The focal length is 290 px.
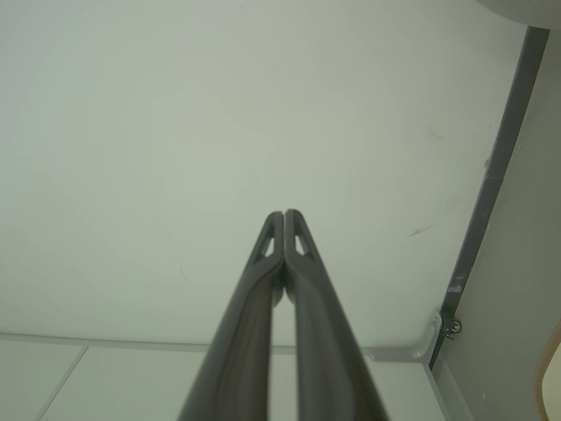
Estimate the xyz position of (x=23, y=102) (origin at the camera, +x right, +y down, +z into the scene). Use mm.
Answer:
(-605, -257, 662)

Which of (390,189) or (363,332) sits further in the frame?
(363,332)

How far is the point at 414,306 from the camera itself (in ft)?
3.163

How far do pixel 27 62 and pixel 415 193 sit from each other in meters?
0.973

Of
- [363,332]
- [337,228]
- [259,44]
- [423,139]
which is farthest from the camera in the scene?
[363,332]

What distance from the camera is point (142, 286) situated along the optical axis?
912 mm

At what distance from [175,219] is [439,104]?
2.356 ft

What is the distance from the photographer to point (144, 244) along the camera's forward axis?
33.11 inches

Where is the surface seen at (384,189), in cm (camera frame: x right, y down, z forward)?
(27.2, -5.6, 77.3)

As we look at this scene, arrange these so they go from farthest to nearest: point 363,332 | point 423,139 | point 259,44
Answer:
point 363,332 > point 423,139 > point 259,44

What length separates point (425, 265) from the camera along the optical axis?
34.85 inches

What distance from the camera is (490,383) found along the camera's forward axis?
0.767 metres

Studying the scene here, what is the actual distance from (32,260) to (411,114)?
3.839 ft

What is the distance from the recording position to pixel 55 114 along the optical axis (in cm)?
67.5

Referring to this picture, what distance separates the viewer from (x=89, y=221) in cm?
80.8

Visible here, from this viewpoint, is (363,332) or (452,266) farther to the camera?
(363,332)

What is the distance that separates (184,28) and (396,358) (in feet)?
3.835

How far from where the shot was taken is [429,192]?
77.5 centimetres

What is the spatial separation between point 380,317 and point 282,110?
76.0cm

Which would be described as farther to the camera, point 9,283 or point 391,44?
point 9,283

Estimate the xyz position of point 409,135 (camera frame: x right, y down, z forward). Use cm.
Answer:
(30.7, -17.8, 70.8)

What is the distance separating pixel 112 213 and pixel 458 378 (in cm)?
119.9

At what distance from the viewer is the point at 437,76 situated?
65.1cm
